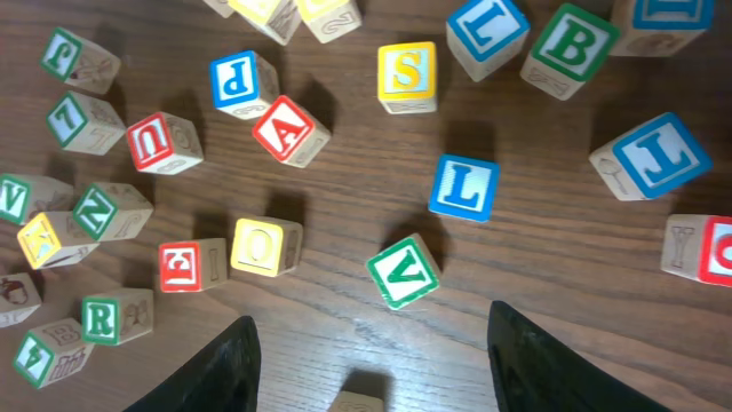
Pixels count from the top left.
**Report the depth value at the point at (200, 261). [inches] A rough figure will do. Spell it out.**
Nine inches

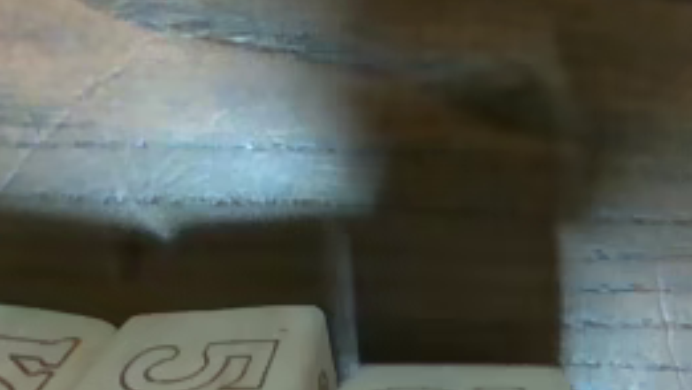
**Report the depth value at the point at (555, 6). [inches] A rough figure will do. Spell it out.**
Four inches

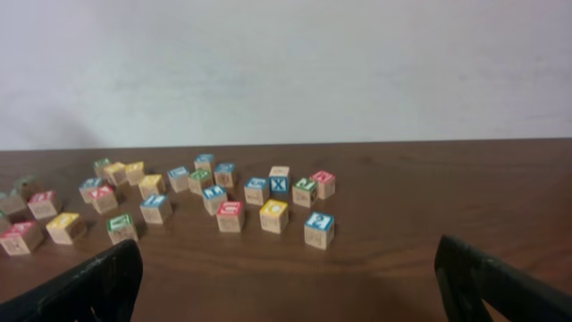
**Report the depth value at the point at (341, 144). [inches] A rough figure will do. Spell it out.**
Twenty-four inches

